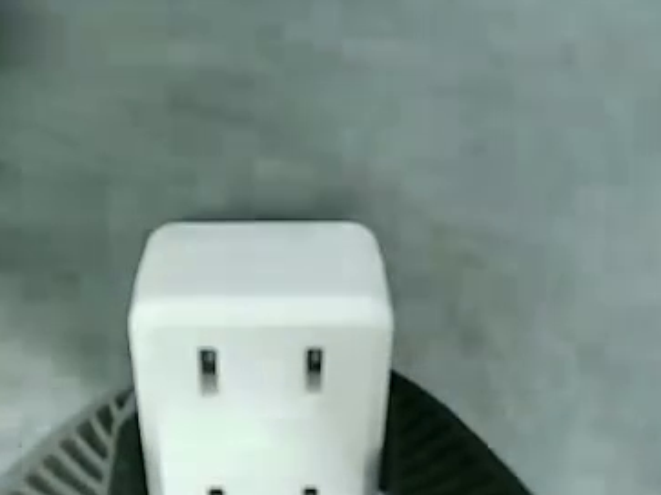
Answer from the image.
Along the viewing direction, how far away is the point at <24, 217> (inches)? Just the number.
4.0
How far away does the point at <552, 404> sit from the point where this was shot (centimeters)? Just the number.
13.7
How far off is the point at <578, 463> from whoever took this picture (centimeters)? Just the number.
14.6
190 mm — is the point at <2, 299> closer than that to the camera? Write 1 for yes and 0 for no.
1
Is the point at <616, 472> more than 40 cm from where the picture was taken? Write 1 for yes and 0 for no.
0
